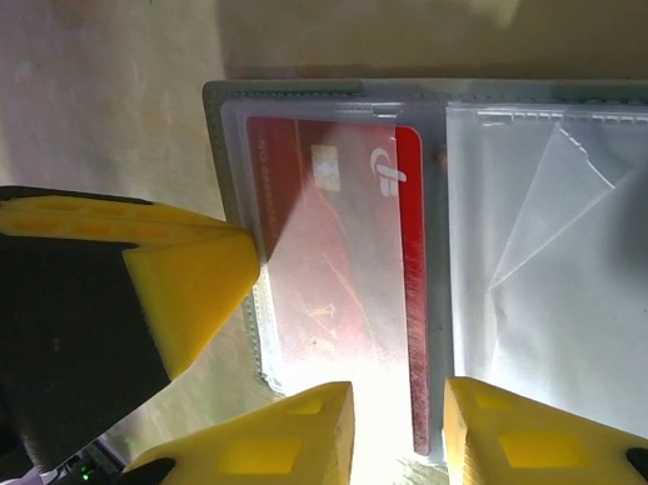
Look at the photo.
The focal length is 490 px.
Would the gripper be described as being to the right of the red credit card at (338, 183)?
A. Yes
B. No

A

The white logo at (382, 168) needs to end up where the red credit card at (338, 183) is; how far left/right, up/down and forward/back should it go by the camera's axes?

10 millimetres to the left, 3 millimetres down, 9 millimetres forward.

